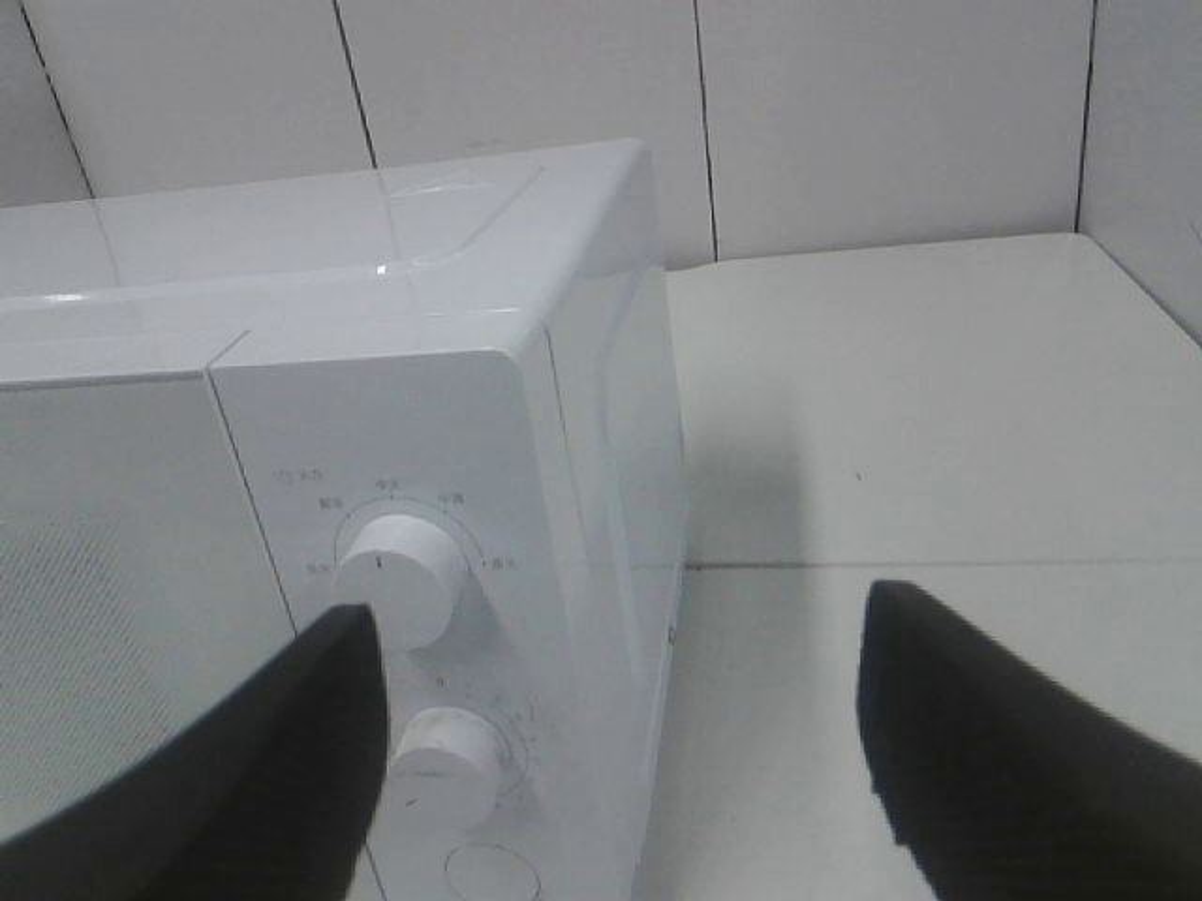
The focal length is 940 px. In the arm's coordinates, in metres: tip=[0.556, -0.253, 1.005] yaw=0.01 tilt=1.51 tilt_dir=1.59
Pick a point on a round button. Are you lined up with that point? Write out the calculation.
Round button: at (402, 567)
Spot straight below the gripper: below the picture
Offset right in the picture ≈ -0.059 m
Offset up in the picture ≈ 0.131 m
Picture right, in the arm's axes = (cos(yaw), sin(yaw)) = (cos(0.01), sin(0.01)) = (1.000, 0.010)
Picture up, in the arm's axes = (-sin(yaw), cos(yaw)) = (-0.010, 1.000)
Move = offset right * picture right + offset up * picture up = -0.059 * (1.000, 0.010) + 0.131 * (-0.010, 1.000) = (-0.060, 0.130) m
New position = tip + move = (0.556, -0.253) + (-0.060, 0.130) = (0.496, -0.123) m
Distance to move = sqrt((-0.060)^2 + 0.130^2) = 0.143 m
Lined up (within 0.02 m)? 0.143 >= 0.02, so no
